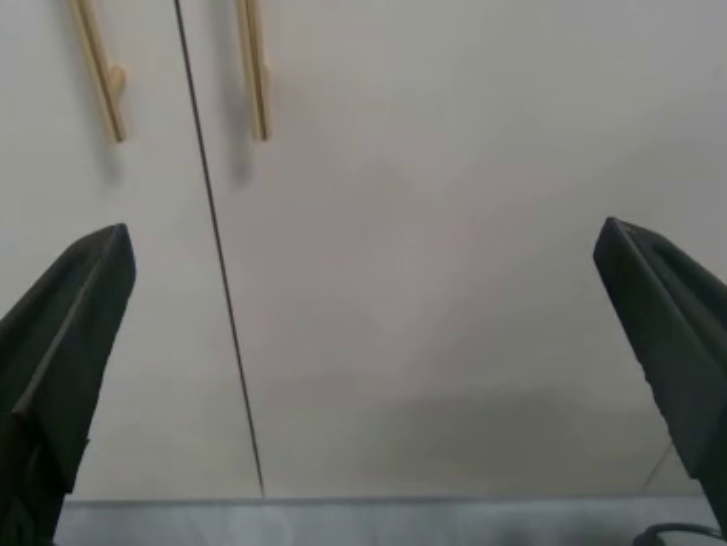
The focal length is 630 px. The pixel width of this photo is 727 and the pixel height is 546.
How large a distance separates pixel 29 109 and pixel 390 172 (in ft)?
0.684

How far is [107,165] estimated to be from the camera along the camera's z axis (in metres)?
0.355

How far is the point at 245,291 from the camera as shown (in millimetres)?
438

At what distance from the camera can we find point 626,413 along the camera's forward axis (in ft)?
1.948

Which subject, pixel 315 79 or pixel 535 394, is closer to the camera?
pixel 315 79

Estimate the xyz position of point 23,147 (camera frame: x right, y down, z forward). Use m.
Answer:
(-0.196, -0.072, 0.341)

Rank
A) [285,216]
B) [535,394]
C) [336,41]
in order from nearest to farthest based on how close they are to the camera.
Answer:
[336,41] < [285,216] < [535,394]

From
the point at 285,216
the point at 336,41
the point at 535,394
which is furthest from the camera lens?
the point at 535,394

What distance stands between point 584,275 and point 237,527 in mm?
554

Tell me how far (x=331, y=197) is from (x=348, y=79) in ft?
0.264

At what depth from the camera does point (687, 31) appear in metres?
0.331

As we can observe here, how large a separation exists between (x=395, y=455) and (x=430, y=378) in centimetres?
12.8

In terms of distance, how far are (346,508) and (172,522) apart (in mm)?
224

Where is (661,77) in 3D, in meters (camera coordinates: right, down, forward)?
(0.165, -0.109, 0.349)

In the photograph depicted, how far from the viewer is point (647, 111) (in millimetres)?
364

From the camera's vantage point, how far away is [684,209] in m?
0.420

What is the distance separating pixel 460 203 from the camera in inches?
15.73

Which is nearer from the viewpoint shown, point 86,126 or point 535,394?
point 86,126

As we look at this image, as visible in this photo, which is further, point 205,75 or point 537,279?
point 537,279

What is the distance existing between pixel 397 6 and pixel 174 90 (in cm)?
12.6

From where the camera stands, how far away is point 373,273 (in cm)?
43.7

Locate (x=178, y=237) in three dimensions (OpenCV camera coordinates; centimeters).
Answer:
(-12.2, -2.3, 39.8)

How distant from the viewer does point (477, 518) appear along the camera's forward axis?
791 mm
